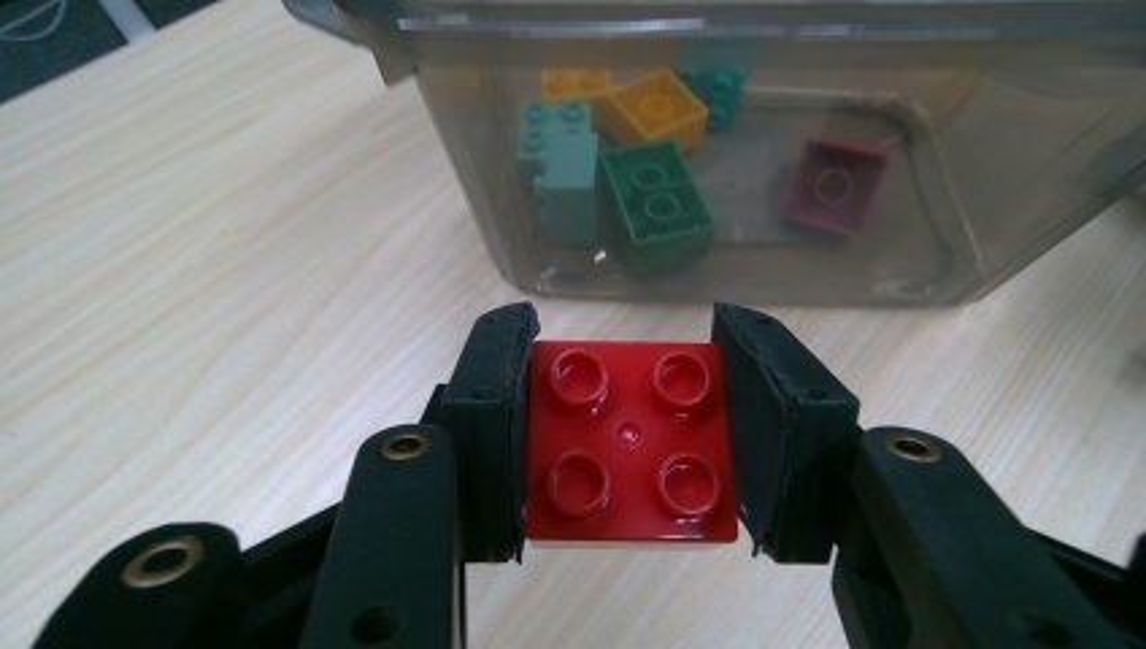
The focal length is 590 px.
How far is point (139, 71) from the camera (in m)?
0.326
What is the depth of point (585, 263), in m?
0.207
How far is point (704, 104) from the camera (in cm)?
13.7
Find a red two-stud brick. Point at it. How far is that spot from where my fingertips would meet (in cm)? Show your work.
Where the fingertips would meet: at (622, 363), depth ≈ 11.4 cm
Red two-stud brick: at (631, 458), depth ≈ 9.2 cm
Forward = object depth - fingertip depth = 9.2 - 11.4 = -2.2 cm
Right of the fingertips ≈ 0.0 cm
Down from the fingertips ≈ 1.3 cm
Straight-line distance = √(forward² + right² + down²) = √((-2.2)² + 0.0² + 1.3²) = 2.6 cm
